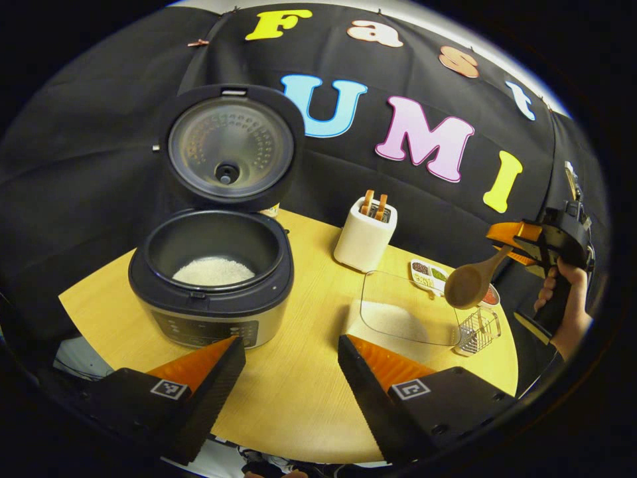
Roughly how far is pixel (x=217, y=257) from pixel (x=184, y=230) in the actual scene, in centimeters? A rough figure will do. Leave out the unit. 10
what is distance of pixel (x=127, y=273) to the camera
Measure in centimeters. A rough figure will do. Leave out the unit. 31
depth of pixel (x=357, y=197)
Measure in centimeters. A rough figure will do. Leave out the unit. 77
